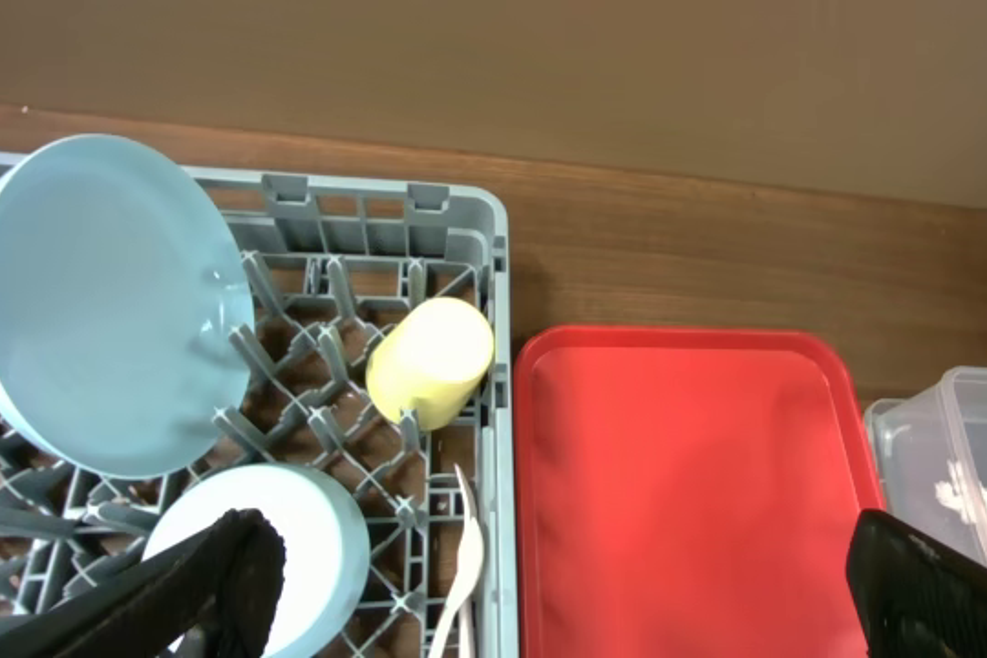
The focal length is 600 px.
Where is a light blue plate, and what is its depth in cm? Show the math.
Location: (116, 298)
Opposite edges: (116, 137), (116, 476)
Apparent size = 476 - 137 = 339 px
True size ≈ 18.2 cm
Distance from the camera = focal length · true size / apparent size = 600 · 18.2 / 339 = 32.2 cm
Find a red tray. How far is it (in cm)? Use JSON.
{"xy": [697, 477], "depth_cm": 47.1}
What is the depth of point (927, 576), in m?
0.074
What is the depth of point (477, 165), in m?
0.563
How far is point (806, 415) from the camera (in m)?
0.514
